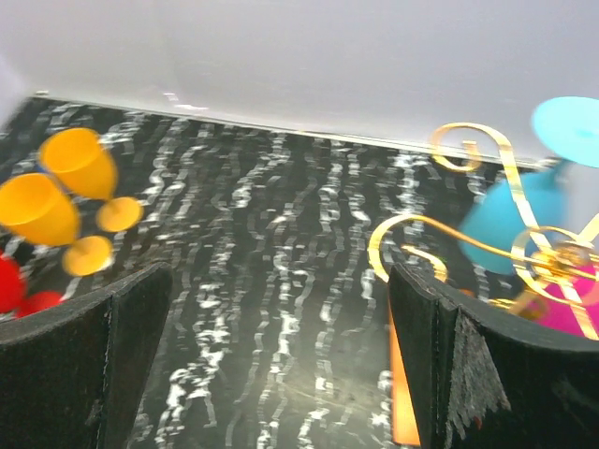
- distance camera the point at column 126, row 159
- 0.728 meters
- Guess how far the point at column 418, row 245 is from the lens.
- 0.613 meters
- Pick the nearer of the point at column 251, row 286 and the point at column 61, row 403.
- the point at column 61, row 403
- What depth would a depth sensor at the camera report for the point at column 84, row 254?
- 0.609 meters
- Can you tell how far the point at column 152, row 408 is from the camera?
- 0.490 meters
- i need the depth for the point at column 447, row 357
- 0.095 meters
